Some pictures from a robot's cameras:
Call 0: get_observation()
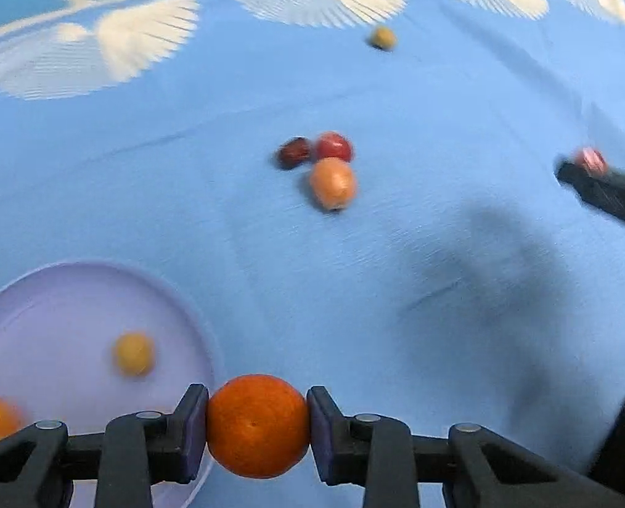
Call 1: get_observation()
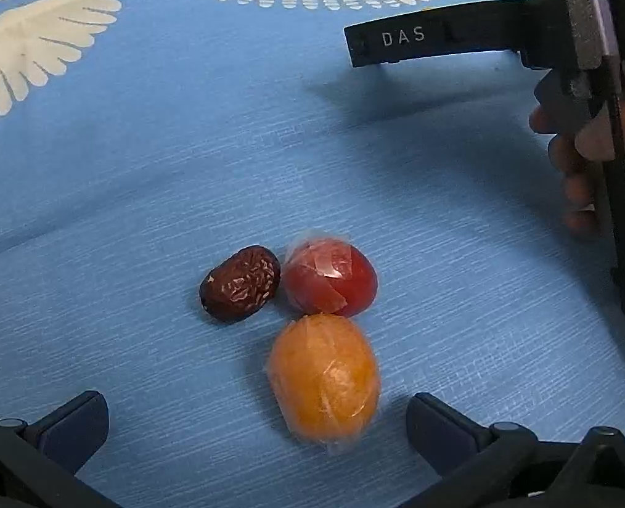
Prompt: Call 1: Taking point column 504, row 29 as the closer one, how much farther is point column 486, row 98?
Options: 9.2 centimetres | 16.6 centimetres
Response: 9.2 centimetres

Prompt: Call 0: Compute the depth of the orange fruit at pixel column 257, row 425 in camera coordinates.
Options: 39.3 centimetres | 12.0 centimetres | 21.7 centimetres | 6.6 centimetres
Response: 12.0 centimetres

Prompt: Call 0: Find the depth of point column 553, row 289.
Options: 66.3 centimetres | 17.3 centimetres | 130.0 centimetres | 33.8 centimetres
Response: 33.8 centimetres

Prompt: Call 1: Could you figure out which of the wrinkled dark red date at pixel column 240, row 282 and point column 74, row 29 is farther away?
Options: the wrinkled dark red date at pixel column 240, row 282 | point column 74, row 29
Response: point column 74, row 29

